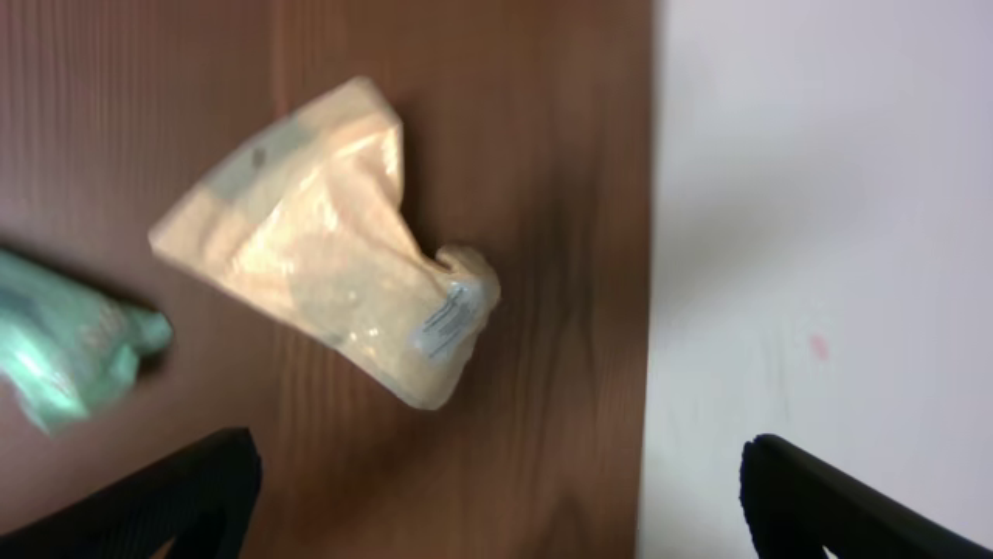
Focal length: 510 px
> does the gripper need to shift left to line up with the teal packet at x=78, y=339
Yes.
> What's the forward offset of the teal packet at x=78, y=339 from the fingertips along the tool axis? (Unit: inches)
5.7 inches.
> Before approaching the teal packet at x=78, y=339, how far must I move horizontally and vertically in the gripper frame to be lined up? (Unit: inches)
8.5 inches left and 2.6 inches down.
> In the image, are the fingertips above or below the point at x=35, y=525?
Above.
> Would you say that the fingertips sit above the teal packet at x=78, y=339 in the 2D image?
No.
